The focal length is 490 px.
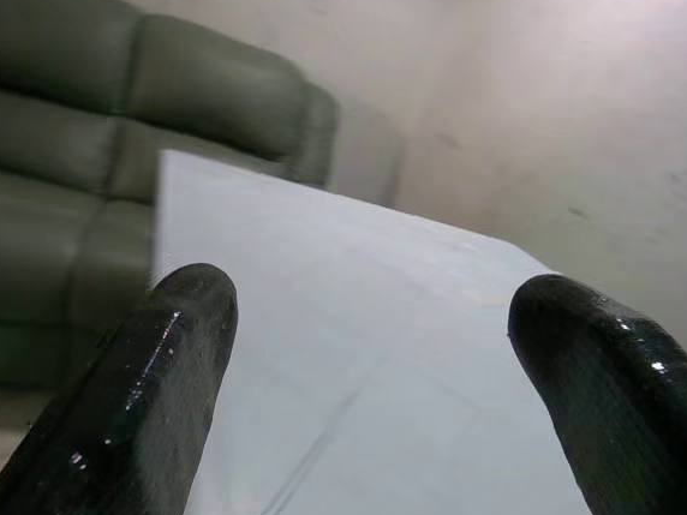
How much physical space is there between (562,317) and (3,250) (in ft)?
3.375

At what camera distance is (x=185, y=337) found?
7.2cm

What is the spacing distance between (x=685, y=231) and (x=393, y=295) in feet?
2.375

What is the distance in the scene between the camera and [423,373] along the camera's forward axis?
37.7 cm

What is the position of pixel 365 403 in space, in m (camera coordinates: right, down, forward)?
(0.014, 0.093, 0.309)

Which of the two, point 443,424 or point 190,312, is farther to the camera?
point 443,424

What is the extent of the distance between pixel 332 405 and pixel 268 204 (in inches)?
17.12

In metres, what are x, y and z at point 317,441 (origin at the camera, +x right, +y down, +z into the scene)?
(-0.014, 0.098, 0.259)

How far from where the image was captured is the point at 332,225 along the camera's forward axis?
27.95 inches

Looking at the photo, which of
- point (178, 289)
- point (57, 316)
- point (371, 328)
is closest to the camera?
point (178, 289)

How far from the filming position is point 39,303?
91.0cm

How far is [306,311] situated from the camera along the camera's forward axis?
0.407 meters

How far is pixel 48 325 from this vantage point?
0.951 meters

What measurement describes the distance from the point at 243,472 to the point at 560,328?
0.591ft

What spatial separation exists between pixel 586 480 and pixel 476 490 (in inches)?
8.54

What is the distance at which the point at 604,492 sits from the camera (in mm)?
72

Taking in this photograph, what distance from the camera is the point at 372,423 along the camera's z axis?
293mm

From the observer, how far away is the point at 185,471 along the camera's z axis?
7.7cm

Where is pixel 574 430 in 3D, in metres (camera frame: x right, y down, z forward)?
(0.038, 0.028, 0.080)

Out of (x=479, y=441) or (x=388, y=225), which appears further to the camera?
(x=388, y=225)

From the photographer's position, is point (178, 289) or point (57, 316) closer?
point (178, 289)

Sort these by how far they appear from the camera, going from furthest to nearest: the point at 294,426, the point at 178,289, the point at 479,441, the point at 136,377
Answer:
the point at 479,441, the point at 294,426, the point at 178,289, the point at 136,377

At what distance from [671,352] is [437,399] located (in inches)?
11.55
